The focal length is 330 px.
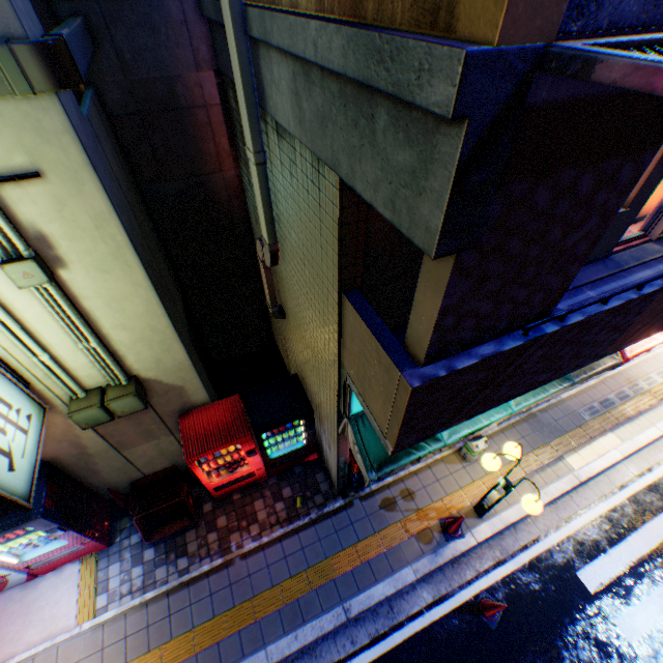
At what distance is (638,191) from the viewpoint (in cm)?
433

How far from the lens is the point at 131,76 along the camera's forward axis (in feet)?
15.4

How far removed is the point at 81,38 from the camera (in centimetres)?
339

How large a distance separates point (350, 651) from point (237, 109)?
8.66 meters

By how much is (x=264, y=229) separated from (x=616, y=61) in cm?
371

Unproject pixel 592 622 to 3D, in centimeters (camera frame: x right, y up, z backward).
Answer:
(449, -501, -572)

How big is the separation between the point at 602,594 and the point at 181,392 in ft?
27.3

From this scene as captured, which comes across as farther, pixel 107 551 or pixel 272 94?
pixel 107 551

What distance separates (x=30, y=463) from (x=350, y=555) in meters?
5.26

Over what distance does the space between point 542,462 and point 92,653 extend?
9086mm

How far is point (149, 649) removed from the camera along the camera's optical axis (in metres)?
5.38

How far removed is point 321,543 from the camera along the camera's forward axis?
20.9ft

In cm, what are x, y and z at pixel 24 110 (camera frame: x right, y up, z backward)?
(-252, 181, -272)

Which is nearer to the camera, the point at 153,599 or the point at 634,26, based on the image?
the point at 634,26

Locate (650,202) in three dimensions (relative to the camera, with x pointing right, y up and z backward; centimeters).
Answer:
(532, 215, -554)

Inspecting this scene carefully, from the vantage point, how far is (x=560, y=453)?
7.53 metres

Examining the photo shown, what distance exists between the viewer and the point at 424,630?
5.66 m

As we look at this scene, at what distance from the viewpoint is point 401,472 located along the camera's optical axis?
7266 millimetres

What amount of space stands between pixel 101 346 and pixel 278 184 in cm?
310

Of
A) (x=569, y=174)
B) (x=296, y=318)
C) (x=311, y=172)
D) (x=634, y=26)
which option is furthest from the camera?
(x=296, y=318)

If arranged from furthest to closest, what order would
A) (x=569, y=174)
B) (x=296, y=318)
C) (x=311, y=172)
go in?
(x=296, y=318) → (x=311, y=172) → (x=569, y=174)

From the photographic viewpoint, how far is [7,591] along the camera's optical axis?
5.92 m

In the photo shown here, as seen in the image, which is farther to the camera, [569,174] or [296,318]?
[296,318]
